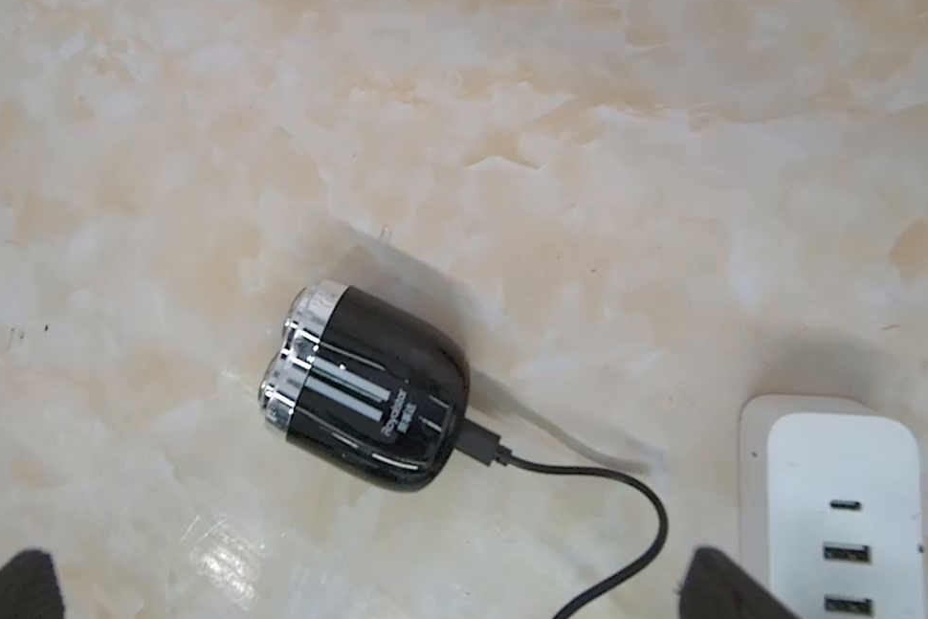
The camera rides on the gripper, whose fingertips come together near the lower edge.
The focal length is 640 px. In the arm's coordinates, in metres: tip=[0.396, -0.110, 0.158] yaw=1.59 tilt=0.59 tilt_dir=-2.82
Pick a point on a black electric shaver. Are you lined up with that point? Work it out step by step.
Black electric shaver: pixel (365, 401)
Going straight down, the gripper lands at: (445, 422)
Error right in the image ≈ -0.026 m
Error up in the image ≈ 0.006 m
Image right, in the arm's axes = (cos(yaw), sin(yaw)) = (cos(1.59), sin(1.59)) = (-0.019, 1.000)
Image up, in the arm's axes = (-sin(yaw), cos(yaw)) = (-1.000, -0.019)
Move = error right × image right + error up × image up = -0.026 × (-0.019, 1.000) + 0.006 × (-1.000, -0.019) = (-0.006, -0.026) m
Target = tip + move = (0.396, -0.110) + (-0.006, -0.026) = (0.390, -0.136) m
Distance to move = √((-0.006)² + (-0.026)²) = 0.027 m
Lined up (within 0.02 m)? 0.027 ≥ 0.02, so no
